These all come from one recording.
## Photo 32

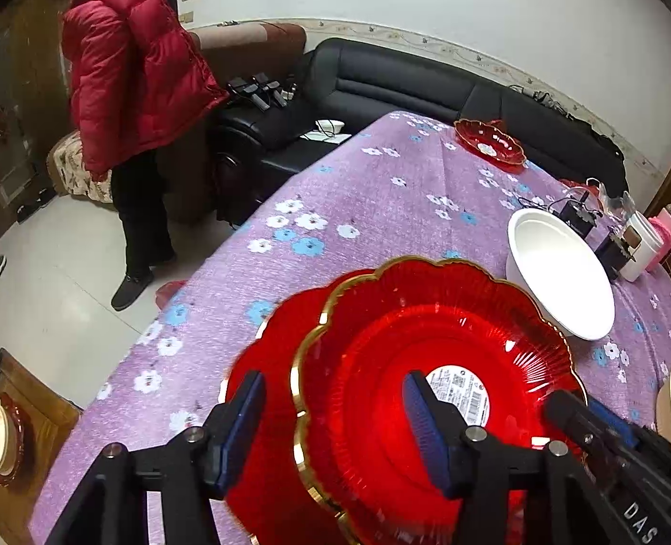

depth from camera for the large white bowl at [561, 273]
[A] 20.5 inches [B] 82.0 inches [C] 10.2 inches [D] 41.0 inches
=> C
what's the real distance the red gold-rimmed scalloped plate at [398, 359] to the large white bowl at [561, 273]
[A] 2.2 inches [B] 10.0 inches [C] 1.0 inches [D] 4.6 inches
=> B
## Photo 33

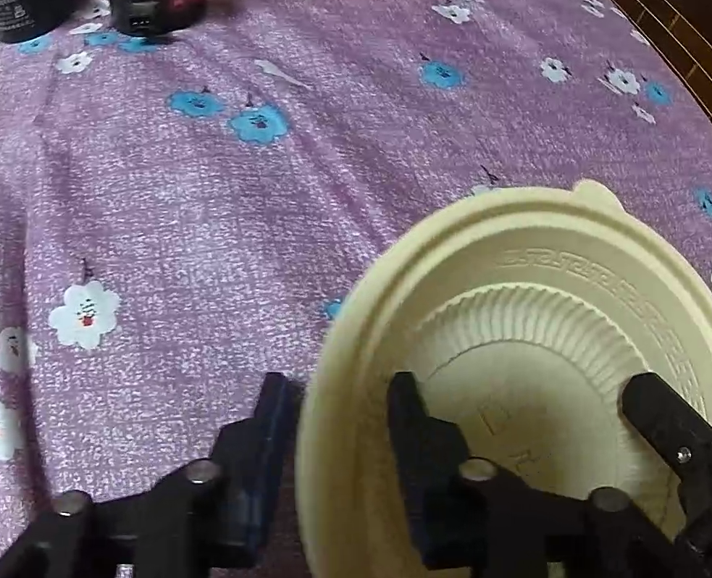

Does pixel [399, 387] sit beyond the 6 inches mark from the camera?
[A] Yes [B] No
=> B
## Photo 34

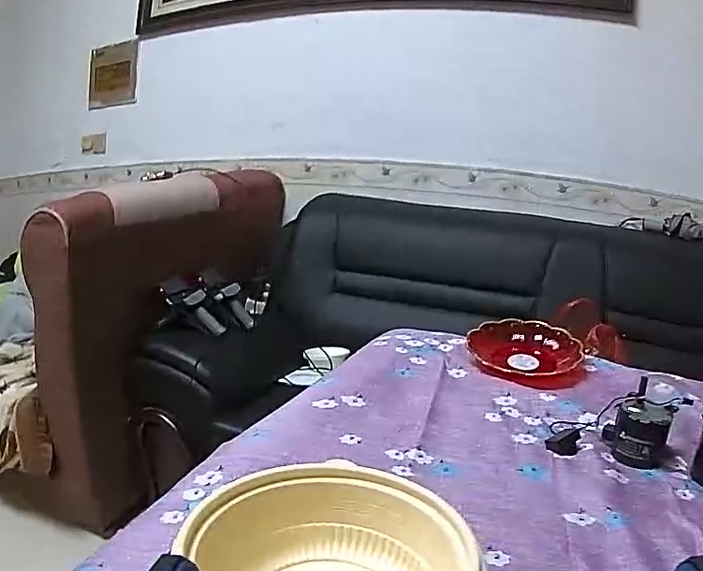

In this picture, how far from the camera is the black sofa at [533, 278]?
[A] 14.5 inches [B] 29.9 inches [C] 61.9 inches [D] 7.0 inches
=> C
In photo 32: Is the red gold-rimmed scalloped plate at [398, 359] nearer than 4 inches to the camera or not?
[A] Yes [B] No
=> B
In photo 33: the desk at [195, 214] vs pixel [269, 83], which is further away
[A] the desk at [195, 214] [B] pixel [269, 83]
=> B
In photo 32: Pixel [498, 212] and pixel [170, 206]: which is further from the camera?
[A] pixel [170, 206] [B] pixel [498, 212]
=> A
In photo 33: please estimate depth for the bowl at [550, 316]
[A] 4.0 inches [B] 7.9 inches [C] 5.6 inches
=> C
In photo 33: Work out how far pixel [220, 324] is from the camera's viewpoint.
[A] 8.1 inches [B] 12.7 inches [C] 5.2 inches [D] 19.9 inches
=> C
